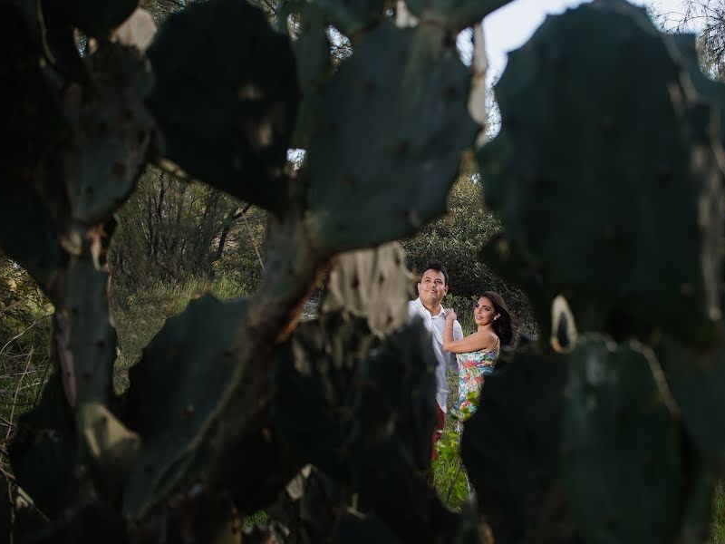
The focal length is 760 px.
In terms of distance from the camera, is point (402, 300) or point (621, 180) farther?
point (402, 300)

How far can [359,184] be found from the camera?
1.01 metres

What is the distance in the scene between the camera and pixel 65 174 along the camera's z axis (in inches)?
50.5

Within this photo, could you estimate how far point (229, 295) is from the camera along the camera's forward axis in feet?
27.5

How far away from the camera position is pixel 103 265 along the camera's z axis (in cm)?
128

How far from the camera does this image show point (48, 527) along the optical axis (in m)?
1.05

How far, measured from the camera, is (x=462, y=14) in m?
1.00

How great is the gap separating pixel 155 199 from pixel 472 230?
584 centimetres

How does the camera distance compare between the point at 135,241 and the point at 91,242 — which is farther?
the point at 135,241

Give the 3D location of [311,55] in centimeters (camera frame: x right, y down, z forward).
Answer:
(-8, -36, 126)

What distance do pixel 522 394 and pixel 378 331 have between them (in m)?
0.34

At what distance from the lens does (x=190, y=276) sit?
8.96 metres

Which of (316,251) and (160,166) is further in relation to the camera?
(160,166)

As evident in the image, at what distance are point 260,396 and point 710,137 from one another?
0.71 m

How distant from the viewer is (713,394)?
0.64 m

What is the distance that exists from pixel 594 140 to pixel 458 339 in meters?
4.59

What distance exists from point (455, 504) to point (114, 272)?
4.55 metres

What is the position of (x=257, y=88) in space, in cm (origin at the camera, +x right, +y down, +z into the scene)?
(-14, -25, 103)

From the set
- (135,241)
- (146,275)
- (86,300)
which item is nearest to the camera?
(86,300)

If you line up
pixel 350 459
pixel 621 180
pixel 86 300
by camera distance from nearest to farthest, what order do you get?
1. pixel 621 180
2. pixel 350 459
3. pixel 86 300

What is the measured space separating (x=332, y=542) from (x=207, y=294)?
41 centimetres

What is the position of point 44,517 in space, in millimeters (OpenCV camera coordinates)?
(-524, 404, 1265)

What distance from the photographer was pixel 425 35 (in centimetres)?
100
